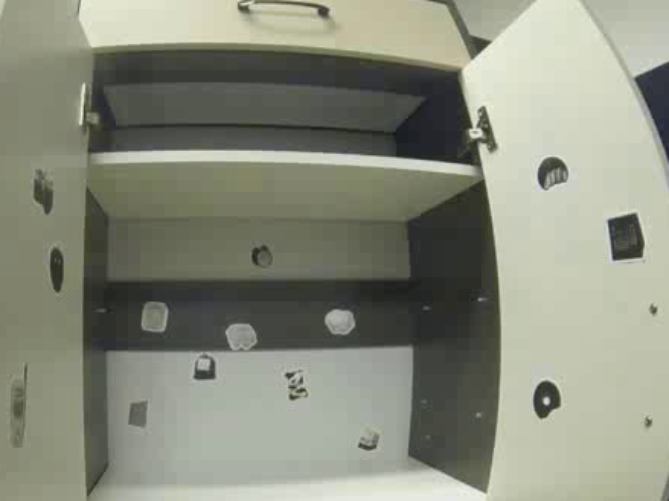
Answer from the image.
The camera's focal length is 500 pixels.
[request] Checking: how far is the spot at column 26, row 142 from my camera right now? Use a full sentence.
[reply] The distance between the lens and the spot at column 26, row 142 is 28.7 cm.
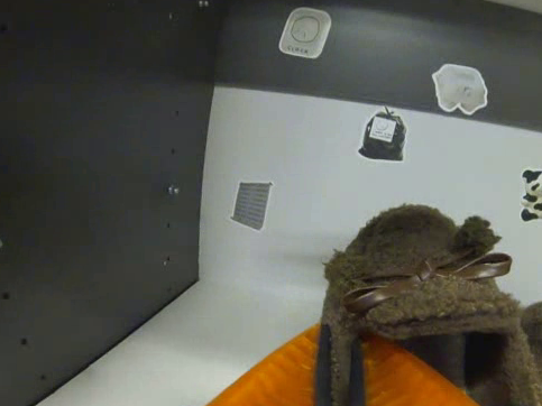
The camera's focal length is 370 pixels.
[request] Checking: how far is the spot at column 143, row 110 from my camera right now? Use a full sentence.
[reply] The distance between the lens and the spot at column 143, row 110 is 21.2 cm.
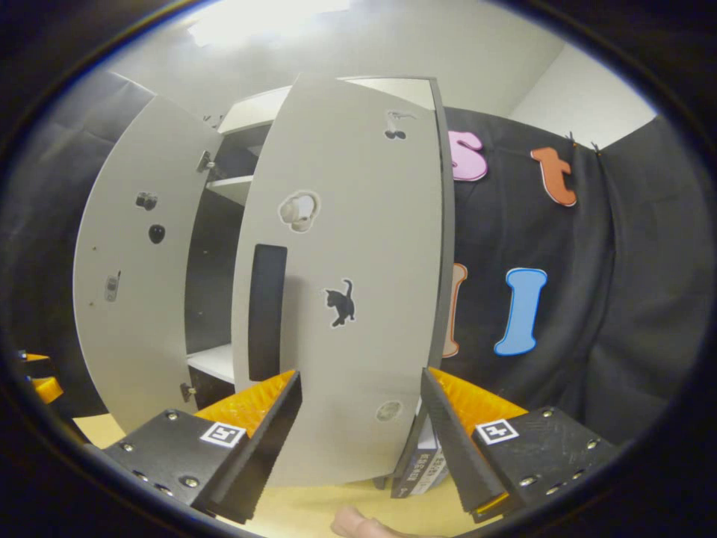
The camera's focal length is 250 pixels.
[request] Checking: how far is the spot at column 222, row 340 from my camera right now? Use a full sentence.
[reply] The distance between the lens and the spot at column 222, row 340 is 54.2 cm.
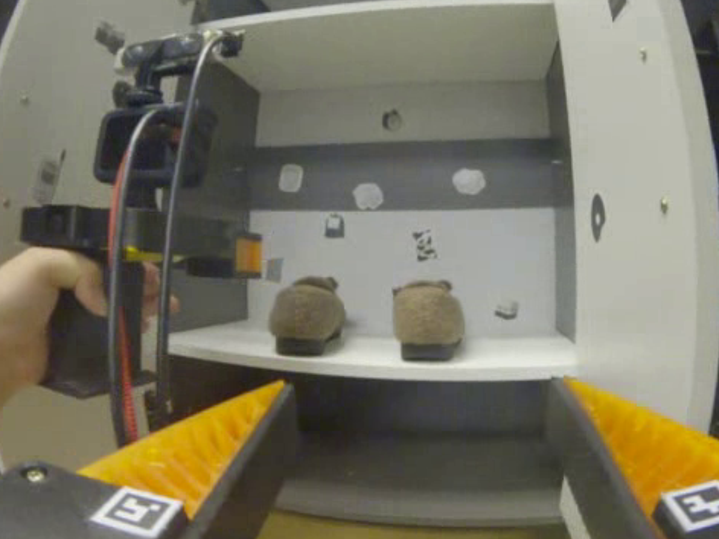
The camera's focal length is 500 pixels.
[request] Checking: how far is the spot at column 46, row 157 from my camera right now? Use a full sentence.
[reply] The distance between the lens and the spot at column 46, row 157 is 35.4 cm.
